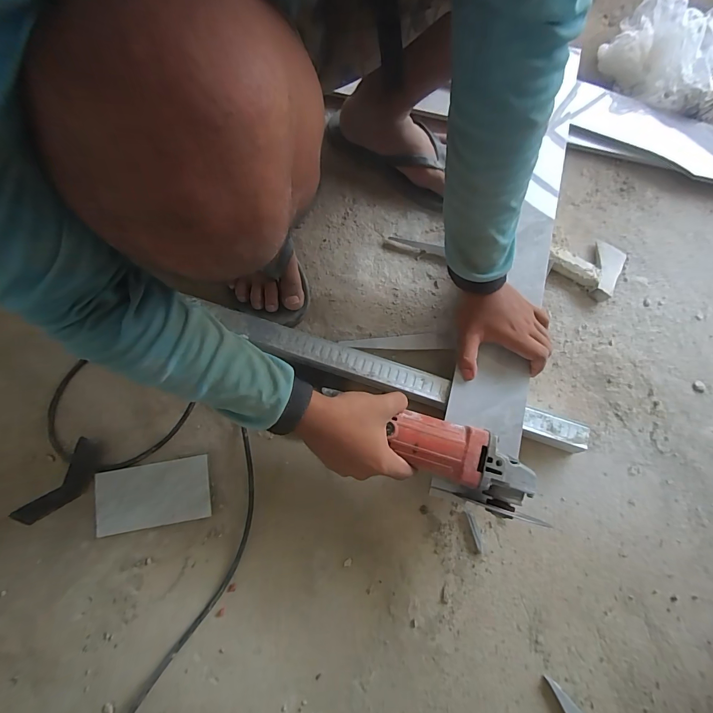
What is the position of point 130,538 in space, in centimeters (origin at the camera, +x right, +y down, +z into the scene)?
(-28.5, 23.0, 45.1)

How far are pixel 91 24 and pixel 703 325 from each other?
758 mm

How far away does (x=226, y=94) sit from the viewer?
0.471ft

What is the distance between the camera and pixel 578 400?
0.515 metres

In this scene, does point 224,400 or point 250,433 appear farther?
point 250,433

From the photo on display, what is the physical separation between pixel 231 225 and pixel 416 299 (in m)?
0.404

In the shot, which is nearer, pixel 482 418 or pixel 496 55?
pixel 496 55

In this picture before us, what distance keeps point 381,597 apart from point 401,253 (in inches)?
19.08

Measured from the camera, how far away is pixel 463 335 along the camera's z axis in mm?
467

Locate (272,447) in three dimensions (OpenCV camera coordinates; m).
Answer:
(-0.115, 0.124, 0.489)

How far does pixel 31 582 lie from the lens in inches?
17.06

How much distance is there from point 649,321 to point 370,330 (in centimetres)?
42.9

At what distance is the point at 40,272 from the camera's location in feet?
0.744

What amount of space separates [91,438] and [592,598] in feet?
2.205

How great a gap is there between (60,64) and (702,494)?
749 mm

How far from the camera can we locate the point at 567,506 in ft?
1.573

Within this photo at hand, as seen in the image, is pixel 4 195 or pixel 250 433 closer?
pixel 4 195

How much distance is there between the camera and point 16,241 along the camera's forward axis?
20.3cm

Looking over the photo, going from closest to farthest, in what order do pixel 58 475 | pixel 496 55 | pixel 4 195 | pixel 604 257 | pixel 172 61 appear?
pixel 172 61 < pixel 4 195 < pixel 496 55 < pixel 58 475 < pixel 604 257

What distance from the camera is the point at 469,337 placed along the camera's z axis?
46.1cm

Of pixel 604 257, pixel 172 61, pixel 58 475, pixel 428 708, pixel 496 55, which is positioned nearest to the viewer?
pixel 172 61

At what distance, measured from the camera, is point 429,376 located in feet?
1.578

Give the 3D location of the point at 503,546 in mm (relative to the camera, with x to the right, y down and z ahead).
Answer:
(192, 248, 466)
